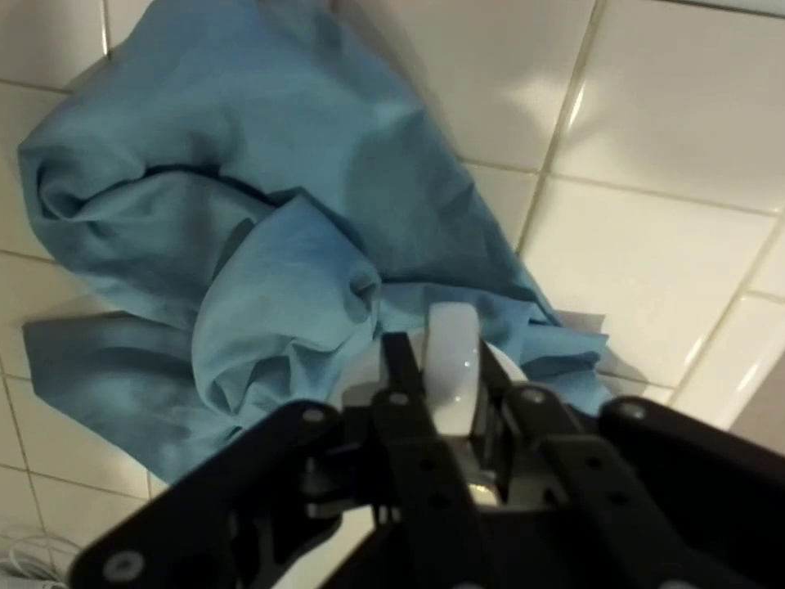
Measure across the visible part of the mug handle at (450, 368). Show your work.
Actual span ≈ 1.3 cm
Endpoints: (423, 367), (478, 369)
Span in the image = √((478 − 423)² + (369 − 367)²) = 55 px
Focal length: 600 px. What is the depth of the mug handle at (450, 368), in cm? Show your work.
Depth = focal length × actual span / span in the image = 600 × 1.3 / 55 = 14.2 cm
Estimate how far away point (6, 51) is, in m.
0.311
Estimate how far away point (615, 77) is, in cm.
26.0
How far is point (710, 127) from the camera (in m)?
0.263
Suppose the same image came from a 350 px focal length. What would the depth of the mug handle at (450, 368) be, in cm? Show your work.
Depth = focal length × actual span / span in the image = 350 × 1.3 / 55 = 8.3 cm
